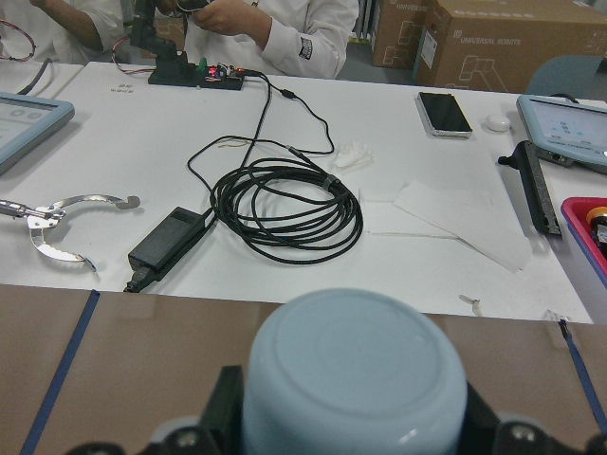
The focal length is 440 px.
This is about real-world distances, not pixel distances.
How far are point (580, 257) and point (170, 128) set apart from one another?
70.9 centimetres

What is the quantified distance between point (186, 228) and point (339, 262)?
0.21 meters

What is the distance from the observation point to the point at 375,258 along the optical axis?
24.11 inches

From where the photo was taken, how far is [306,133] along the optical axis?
836mm

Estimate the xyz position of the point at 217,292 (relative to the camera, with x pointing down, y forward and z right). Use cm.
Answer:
(8.1, 55.3, -11.0)

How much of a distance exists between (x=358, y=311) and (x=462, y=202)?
632 millimetres

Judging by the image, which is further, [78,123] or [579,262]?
[78,123]

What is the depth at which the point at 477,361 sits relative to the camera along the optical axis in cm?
41.9

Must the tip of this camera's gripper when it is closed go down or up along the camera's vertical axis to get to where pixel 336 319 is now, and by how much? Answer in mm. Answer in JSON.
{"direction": "up", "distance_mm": 31}

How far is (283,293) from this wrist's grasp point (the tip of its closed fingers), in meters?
0.40

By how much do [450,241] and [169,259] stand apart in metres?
0.40

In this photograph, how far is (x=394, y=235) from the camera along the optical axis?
2.124 feet

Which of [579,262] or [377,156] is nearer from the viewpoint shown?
[579,262]

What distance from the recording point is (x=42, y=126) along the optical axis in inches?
28.98

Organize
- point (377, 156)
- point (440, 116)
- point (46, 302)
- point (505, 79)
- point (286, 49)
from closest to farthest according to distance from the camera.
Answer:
1. point (46, 302)
2. point (377, 156)
3. point (440, 116)
4. point (286, 49)
5. point (505, 79)

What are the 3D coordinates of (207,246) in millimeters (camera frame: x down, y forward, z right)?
(27, 608, -135)

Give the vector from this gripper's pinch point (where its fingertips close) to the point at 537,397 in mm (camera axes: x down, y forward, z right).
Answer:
(96, 236, 197)

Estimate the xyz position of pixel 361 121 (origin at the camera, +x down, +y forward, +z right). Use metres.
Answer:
(-0.210, 0.874, 0.112)

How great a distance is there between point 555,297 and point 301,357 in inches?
22.63

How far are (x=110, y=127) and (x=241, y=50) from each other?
461mm

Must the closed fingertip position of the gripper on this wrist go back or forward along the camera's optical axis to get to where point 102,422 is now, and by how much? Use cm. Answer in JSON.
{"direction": "forward", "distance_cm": 19.8}

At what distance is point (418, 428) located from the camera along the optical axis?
0.326 ft

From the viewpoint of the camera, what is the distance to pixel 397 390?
0.349 ft

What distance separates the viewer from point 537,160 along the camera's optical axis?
741 millimetres

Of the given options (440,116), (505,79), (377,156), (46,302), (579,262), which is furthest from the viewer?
(505,79)

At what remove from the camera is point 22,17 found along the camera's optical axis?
111.9 cm

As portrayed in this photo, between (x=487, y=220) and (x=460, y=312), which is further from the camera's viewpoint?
(x=487, y=220)
